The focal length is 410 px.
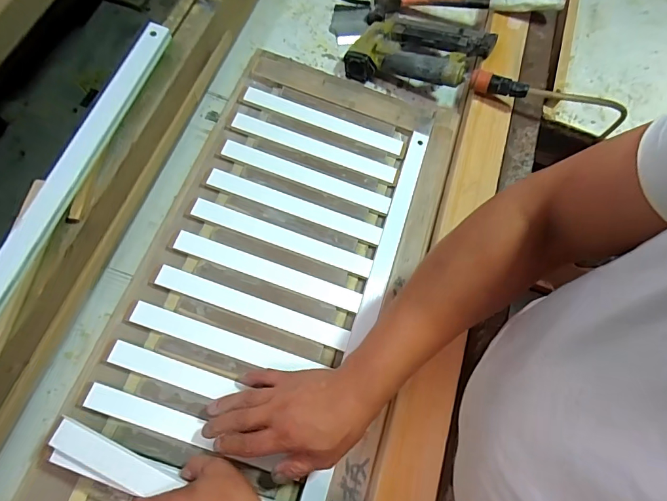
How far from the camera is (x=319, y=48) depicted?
2.149ft

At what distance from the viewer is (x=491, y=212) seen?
33.3 centimetres

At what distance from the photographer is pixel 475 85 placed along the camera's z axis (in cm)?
57.5

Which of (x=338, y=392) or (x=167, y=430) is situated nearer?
(x=338, y=392)

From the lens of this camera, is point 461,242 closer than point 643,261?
No

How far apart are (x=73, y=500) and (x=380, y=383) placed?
0.318 m

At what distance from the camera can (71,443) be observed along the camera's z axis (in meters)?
0.371

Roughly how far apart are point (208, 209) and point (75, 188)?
139mm

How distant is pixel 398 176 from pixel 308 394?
316mm

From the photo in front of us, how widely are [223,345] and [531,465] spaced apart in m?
0.313

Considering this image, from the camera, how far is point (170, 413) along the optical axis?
421 millimetres

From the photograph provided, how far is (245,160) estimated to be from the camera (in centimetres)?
53.1

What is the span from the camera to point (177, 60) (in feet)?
1.658

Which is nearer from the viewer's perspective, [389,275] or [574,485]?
[574,485]

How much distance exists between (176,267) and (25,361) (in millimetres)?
166

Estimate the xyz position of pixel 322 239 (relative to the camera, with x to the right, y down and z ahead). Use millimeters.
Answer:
(-14, -13, 508)

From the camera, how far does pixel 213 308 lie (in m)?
0.462

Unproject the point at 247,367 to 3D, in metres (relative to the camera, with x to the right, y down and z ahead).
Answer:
(-0.094, 0.128, 0.444)

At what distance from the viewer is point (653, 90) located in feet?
2.396

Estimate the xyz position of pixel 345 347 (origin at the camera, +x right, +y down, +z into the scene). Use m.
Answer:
(0.014, 0.112, 0.468)

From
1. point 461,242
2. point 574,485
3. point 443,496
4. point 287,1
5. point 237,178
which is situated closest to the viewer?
point 574,485

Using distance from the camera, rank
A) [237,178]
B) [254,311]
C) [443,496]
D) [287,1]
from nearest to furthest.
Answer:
1. [443,496]
2. [254,311]
3. [237,178]
4. [287,1]

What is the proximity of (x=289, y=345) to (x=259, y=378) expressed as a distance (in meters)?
0.057
